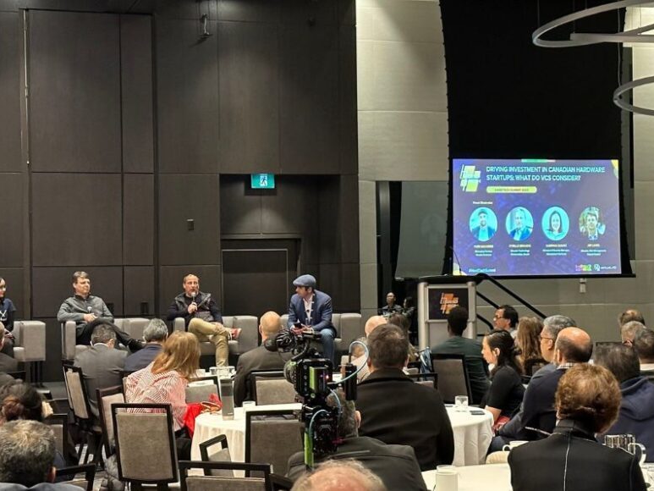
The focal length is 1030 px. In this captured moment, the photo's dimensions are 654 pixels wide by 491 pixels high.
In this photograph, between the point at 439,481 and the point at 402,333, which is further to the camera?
the point at 402,333

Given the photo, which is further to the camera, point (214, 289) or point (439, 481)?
point (214, 289)

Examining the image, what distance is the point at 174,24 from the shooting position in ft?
45.7

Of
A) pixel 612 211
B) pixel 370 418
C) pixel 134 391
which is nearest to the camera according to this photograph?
pixel 370 418

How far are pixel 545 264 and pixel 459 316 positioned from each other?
7578 millimetres

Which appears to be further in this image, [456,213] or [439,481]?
[456,213]

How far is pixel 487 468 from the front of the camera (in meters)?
4.54

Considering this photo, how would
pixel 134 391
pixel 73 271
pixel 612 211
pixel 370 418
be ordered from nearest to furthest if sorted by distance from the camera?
pixel 370 418 < pixel 134 391 < pixel 73 271 < pixel 612 211

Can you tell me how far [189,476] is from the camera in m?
4.09

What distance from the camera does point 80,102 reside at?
1340 centimetres

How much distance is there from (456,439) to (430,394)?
128 cm

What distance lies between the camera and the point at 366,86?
1582cm

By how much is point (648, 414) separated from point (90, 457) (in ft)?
18.3

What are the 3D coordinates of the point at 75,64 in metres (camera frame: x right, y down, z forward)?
(-3.27, -2.35, 13.37)

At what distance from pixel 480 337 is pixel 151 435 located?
933cm

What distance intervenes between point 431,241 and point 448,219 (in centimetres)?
43

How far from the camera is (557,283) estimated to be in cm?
1663

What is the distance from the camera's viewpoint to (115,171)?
1362 centimetres

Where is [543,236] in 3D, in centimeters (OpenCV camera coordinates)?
(330, -14, 1586)

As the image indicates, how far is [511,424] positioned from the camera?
5.80 m

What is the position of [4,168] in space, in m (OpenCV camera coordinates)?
(-4.13, -0.98, 13.12)

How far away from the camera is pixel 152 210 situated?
13.8m

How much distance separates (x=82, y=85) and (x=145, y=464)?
8.56 metres
